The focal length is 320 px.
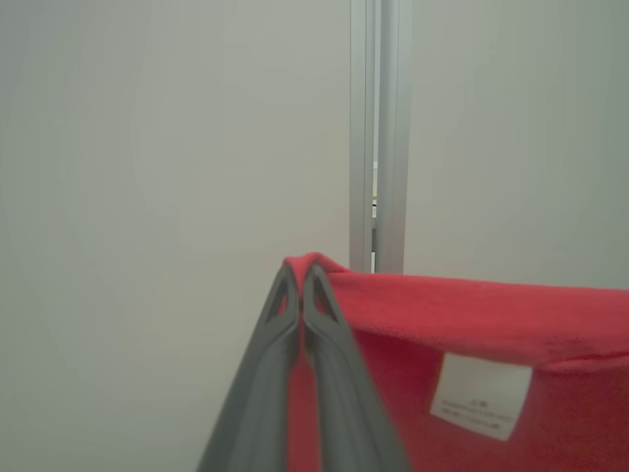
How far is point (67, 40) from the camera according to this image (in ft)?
1.061

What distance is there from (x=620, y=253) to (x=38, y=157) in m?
0.824

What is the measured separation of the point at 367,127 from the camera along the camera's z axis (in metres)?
0.410

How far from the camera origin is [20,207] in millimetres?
336

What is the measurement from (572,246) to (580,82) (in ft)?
0.787

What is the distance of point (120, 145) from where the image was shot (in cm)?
35.0

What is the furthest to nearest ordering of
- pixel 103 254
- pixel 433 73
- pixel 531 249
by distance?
pixel 531 249 → pixel 433 73 → pixel 103 254

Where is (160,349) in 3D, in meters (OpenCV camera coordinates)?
(-0.193, 0.142, 0.388)

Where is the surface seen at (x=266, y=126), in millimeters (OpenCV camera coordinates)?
(-56, -129, 381)

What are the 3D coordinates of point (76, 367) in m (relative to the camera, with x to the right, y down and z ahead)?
(-0.291, 0.161, 0.369)

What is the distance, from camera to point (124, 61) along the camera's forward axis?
0.339 m

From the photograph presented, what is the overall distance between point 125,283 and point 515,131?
1.793ft

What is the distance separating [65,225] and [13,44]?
19.2cm

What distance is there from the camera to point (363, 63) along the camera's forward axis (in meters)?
0.394

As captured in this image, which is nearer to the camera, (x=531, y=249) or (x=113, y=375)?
(x=113, y=375)

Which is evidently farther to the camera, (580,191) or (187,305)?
(580,191)

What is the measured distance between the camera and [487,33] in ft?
1.373

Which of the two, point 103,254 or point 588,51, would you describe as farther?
point 588,51

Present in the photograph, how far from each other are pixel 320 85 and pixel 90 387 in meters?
0.465

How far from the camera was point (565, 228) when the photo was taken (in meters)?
0.487

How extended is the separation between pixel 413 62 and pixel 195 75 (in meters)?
0.264

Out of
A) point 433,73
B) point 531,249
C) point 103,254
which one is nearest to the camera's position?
point 103,254

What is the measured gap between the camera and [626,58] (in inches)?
18.26
